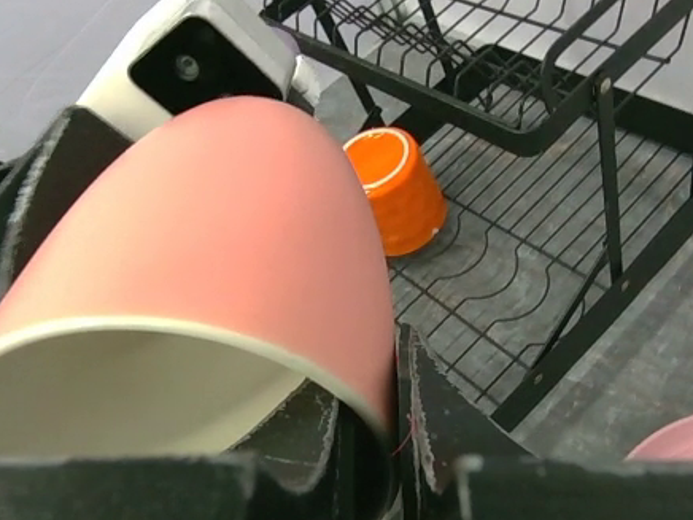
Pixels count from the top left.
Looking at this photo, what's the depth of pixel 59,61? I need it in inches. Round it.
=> 27
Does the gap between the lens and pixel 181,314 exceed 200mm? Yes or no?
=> No.
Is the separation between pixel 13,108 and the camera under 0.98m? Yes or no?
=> Yes.
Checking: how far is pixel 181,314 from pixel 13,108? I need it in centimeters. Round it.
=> 71
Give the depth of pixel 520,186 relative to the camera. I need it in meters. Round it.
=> 0.59
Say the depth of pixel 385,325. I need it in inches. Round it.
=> 5
